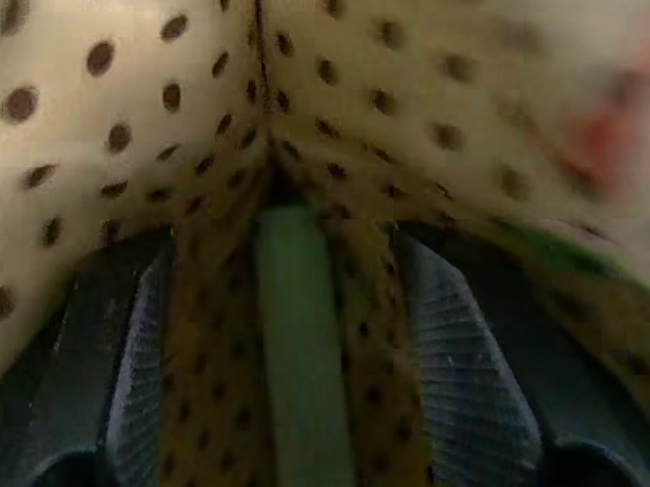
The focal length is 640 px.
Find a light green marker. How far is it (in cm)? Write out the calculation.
Location: (304, 421)
Endpoints: (271, 399), (343, 392)
Size in the image = √((343 − 271)² + (399 − 392)²) = 72 px
True size ≈ 1.5 cm
Depth = focal length × true size ÷ size in the image = 640 × 1.5 ÷ 72 = 13.3 cm
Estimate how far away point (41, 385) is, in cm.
6.3
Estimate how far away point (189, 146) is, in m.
0.10
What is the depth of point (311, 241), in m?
0.14
